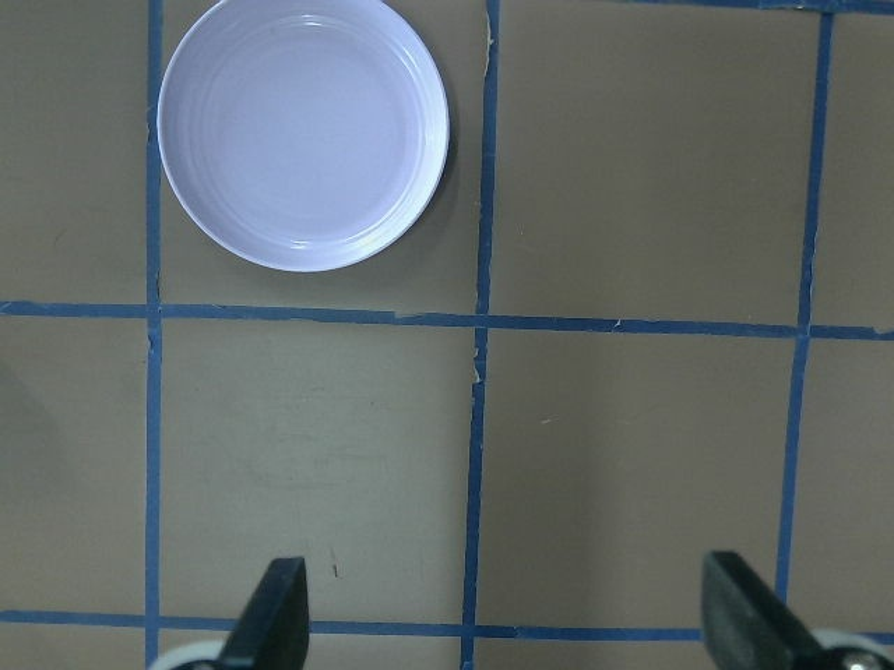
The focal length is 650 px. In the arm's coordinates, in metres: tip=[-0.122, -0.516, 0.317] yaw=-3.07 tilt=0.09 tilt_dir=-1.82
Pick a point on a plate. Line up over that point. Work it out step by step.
Plate: at (305, 119)
Going straight down, the gripper lands at: (459, 401)
Gap right in the picture ~ -0.108 m
Gap up in the picture ~ 0.208 m
Picture right, in the arm's axes = (cos(yaw), sin(yaw)) = (cos(-3.07), sin(-3.07)) = (-0.997, -0.072)
Picture up, in the arm's axes = (-sin(yaw), cos(yaw)) = (0.072, -0.997)
Move = gap right * picture right + gap up * picture up = -0.108 * (-0.997, -0.072) + 0.208 * (0.072, -0.997) = (0.123, -0.200) m
Goal = tip + move = (-0.122, -0.516) + (0.123, -0.200) = (0.001, -0.716) m
Length of the move = sqrt(0.123**2 + (-0.200)**2) = 0.235 m
Lined up before the move (within 0.02 m)? 0.235 >= 0.02, so no
